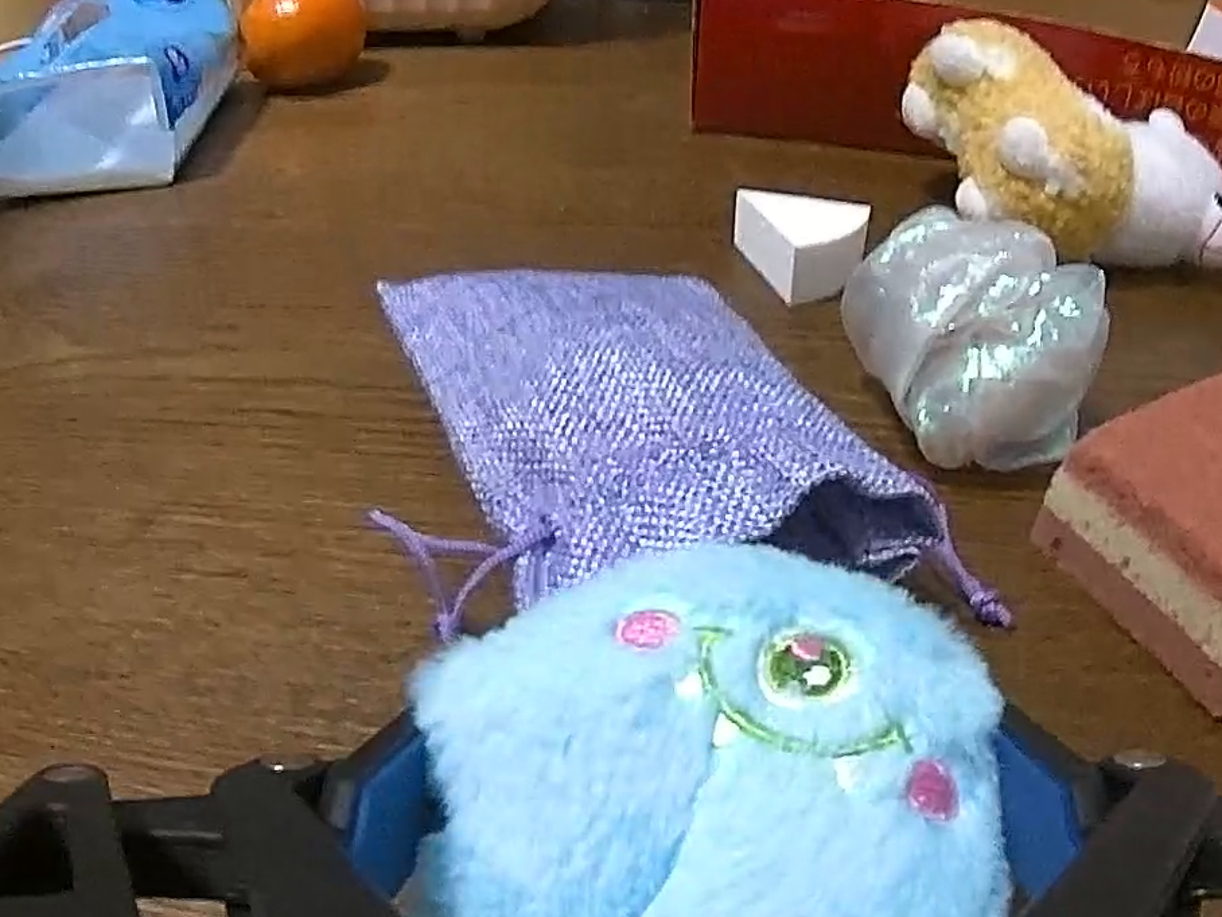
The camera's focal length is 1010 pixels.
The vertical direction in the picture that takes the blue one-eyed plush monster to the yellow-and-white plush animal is up.
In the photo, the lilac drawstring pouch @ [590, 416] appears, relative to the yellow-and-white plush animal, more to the left.
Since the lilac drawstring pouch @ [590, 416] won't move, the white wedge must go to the left in the image to meet it.
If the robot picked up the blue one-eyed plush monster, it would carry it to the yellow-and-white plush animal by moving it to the right in the frame.
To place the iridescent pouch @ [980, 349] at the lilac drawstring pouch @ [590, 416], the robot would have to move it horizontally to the left in the image.
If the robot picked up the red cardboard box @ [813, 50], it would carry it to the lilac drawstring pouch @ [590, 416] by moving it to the left in the frame.
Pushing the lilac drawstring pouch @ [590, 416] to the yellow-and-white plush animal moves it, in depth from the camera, farther
